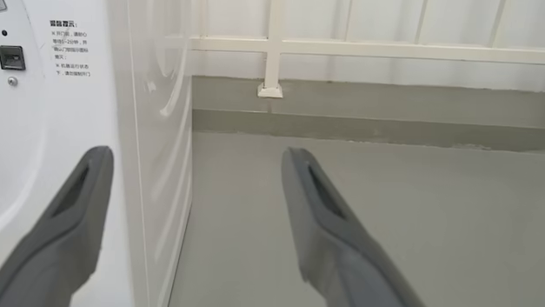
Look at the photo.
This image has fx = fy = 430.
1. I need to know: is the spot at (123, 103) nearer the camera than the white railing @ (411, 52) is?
Yes.
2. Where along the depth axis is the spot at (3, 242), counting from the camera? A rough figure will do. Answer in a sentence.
Looking through the camera, the spot at (3, 242) is about 40 cm away.
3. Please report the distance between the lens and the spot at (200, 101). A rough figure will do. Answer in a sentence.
The spot at (200, 101) has a depth from the camera of 129 cm.
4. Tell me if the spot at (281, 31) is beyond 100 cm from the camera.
Yes.
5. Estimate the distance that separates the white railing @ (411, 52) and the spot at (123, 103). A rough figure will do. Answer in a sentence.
As the crow flies, the white railing @ (411, 52) to the spot at (123, 103) is 111 cm.
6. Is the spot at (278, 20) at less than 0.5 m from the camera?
No.
